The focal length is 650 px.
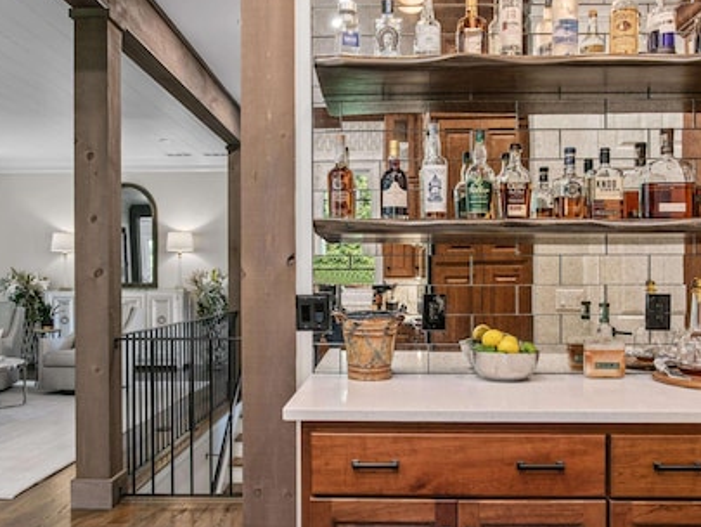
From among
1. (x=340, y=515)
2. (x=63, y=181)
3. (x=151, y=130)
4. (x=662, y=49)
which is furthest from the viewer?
(x=63, y=181)

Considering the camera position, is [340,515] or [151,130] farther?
[151,130]

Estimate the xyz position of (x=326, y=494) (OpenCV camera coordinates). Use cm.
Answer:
(-6, 58, 161)

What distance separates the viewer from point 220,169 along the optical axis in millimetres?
9085

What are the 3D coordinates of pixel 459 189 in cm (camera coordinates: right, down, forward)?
(36, -24, 210)

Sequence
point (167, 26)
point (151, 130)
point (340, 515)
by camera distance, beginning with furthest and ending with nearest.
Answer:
point (151, 130) > point (167, 26) > point (340, 515)

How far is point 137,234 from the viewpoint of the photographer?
9.00 meters

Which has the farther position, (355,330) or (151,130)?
(151,130)

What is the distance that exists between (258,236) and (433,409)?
915 millimetres

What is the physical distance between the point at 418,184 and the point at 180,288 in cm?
699

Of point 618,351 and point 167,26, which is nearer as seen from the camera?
point 618,351

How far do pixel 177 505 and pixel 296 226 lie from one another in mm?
2105

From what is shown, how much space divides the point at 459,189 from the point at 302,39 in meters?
0.76

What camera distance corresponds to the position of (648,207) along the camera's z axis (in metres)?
2.01

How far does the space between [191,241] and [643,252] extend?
7.14 metres

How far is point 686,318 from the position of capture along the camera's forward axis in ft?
7.23

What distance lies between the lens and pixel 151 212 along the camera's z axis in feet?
29.6

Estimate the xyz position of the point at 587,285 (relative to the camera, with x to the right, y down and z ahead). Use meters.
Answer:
(0.82, 0.08, 2.21)

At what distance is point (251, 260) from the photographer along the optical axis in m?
2.21

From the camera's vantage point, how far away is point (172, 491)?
394 cm

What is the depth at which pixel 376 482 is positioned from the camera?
1600 millimetres

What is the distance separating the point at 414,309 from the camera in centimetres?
224

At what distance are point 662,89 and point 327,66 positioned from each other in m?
1.11
